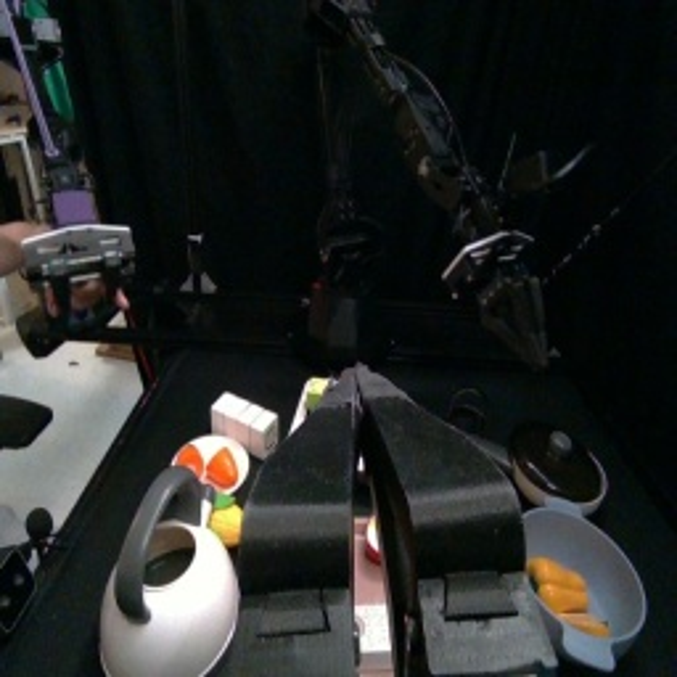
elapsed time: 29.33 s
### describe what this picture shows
A black gripper hangs over a dark table with a kettle, toy food, a bowl and a lidded pan, with robot arms and black curtains behind.

### What depth would a depth sensor at the camera report for the surface at (363, 347)? Answer in inches. Leave out the unit.
28.6

### Depth order question: does the lid @ (559, 464) come after the pot @ (575, 569) going away from the camera? (yes/no)
yes

### Would you say the surface at (35, 548) or the surface at (257, 366) is farther from the camera?
surface at (257, 366)

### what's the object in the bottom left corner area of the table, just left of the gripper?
a white kettle with a grey handle

### Where along the depth axis is the surface at (175, 622), counting from the camera? Answer in inches. Leave out the unit.
12.7

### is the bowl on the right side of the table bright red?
no, it's light blue-grey

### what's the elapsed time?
29.33 s

